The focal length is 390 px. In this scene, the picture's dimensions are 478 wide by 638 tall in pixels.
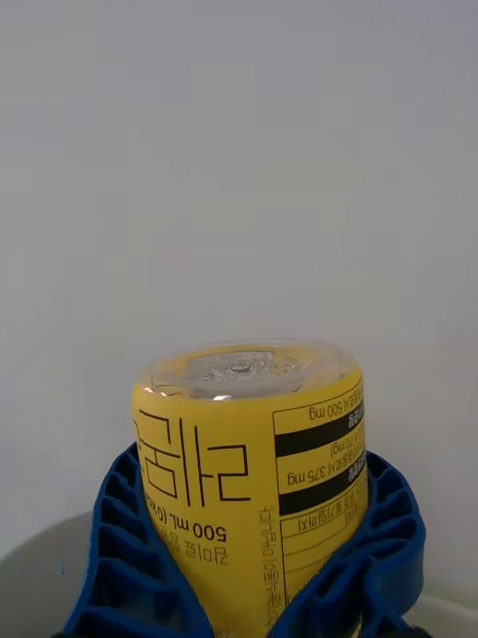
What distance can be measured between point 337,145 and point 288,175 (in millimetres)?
29

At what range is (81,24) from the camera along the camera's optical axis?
24.4cm

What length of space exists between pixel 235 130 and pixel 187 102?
0.119 feet

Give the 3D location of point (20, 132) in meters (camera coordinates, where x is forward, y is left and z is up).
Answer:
(0.298, 0.167, 0.144)

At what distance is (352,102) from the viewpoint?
17.9 centimetres

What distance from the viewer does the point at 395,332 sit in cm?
20.0

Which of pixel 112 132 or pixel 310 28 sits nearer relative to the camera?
pixel 310 28

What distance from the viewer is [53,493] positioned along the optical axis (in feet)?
1.44

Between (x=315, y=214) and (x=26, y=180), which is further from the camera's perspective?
(x=26, y=180)

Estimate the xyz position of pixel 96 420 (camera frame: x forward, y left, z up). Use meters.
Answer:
(0.364, 0.132, -0.094)

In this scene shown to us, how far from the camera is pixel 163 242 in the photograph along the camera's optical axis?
26.3cm

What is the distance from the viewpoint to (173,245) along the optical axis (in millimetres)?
259

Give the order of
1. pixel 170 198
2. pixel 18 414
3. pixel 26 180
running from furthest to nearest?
1. pixel 18 414
2. pixel 26 180
3. pixel 170 198

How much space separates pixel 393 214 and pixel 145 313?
0.18 meters

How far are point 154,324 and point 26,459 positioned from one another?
28.5 cm

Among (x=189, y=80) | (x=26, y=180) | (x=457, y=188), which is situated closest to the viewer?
(x=457, y=188)

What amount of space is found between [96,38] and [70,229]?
0.13 metres

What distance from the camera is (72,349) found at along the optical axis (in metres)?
0.35

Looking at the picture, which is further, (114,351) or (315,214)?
(114,351)

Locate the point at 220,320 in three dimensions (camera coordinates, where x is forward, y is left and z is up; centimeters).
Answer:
(25.7, 1.1, 0.0)

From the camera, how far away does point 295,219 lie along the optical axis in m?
0.21

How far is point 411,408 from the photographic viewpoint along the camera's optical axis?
0.21 metres

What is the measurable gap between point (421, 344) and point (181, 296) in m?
0.15
